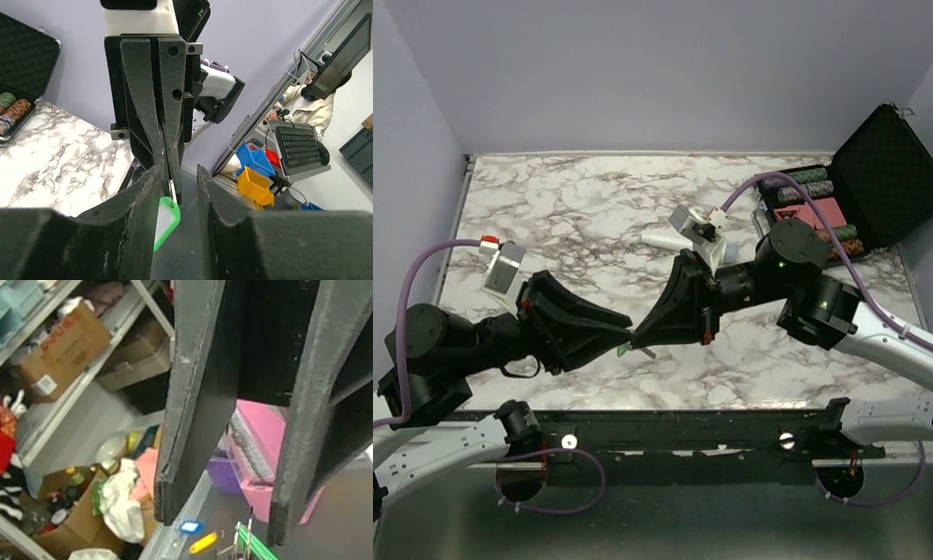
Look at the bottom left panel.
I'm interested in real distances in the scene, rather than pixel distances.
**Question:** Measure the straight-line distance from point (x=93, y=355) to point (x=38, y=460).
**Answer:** 1.7 feet

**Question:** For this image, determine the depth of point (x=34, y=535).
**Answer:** 6.9 feet

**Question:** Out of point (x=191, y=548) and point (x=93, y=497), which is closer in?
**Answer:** point (x=191, y=548)

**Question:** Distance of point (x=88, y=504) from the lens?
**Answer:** 7.0 feet

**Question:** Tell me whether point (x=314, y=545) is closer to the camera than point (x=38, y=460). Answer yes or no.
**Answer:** yes

